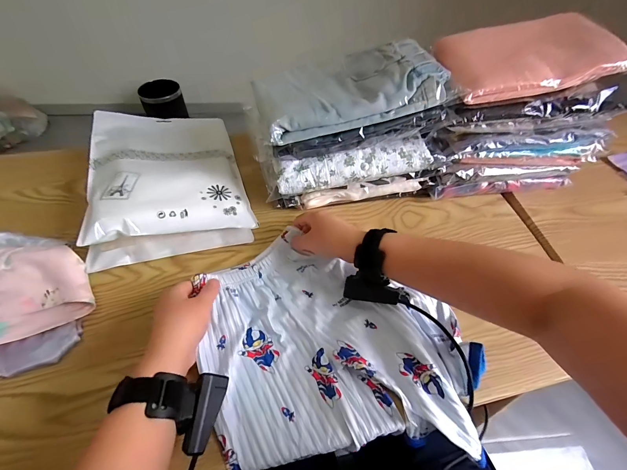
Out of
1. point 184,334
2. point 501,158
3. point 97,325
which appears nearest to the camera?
point 184,334

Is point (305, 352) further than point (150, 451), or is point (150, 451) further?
point (305, 352)

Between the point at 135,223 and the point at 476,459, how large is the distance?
496 millimetres

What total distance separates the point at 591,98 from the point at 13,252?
83.5 centimetres

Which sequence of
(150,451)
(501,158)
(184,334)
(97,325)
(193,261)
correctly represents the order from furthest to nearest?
(501,158) → (193,261) → (97,325) → (184,334) → (150,451)

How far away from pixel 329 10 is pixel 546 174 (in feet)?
4.006

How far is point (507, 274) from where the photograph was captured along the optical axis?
0.295 m

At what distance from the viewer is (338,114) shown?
0.418 metres

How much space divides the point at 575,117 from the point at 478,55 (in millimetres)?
182

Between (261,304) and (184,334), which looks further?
(261,304)

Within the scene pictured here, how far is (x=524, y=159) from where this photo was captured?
1.720ft

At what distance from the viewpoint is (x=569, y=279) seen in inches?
10.03

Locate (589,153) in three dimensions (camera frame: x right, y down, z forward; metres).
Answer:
(0.461, -0.136, 0.518)

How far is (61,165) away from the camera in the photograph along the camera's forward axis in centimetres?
101.2

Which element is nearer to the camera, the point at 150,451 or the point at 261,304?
the point at 150,451

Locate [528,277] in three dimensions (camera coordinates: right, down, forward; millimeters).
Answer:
(195, 38, 279)

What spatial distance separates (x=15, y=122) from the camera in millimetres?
1819

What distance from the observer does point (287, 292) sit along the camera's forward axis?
0.427 metres

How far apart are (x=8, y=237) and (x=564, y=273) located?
2.267 ft

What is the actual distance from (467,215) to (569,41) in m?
0.279

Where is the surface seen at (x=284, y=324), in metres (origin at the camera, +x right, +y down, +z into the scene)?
(-0.038, 0.117, 0.403)

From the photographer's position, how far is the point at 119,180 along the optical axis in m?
0.449

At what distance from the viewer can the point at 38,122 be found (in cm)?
193.0
